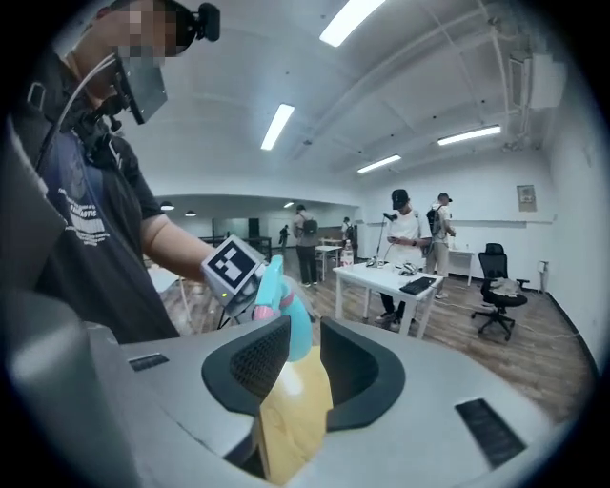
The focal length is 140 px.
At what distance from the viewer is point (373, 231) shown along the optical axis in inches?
222.91

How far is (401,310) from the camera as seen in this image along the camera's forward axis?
5.296ft

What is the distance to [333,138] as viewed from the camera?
3.456 meters

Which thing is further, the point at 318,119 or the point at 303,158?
the point at 303,158

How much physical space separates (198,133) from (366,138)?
15.590ft

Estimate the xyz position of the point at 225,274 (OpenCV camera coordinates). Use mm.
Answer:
(-112, 43, 192)

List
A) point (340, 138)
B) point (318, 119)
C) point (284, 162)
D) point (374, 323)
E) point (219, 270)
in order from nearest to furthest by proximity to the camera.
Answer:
point (219, 270) → point (374, 323) → point (318, 119) → point (340, 138) → point (284, 162)

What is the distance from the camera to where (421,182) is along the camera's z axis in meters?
3.634

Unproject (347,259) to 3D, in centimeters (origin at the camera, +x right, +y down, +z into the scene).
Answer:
(47.5, 16.1, 148.9)

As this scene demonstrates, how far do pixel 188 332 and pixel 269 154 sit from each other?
4.799 m

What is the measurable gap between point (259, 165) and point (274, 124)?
2207 mm

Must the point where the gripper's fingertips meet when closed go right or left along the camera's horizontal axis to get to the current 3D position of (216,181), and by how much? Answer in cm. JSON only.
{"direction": "left", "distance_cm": 244.9}

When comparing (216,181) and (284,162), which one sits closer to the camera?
(216,181)

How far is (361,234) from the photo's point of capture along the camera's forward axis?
6044mm

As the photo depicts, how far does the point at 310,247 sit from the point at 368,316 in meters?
1.817

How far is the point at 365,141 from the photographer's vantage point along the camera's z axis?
3417 mm

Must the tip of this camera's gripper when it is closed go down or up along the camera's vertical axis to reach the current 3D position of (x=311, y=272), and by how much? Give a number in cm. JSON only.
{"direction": "down", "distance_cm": 59.7}

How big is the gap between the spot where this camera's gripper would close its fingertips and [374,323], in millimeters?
2223

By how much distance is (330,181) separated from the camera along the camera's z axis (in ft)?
16.734

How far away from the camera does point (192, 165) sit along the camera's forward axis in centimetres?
316.6

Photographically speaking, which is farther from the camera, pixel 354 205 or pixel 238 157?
pixel 354 205

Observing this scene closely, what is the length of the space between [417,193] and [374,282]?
4.584m

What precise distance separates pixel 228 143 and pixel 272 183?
1.812m

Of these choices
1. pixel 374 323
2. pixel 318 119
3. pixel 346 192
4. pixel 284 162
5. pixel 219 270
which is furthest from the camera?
pixel 346 192

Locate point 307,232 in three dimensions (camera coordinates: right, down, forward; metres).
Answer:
(0.096, -0.268, 3.044)

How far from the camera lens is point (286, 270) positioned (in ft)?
15.796

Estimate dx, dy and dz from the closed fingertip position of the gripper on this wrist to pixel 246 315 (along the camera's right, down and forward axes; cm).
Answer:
(-8.0, 5.7, 9.4)
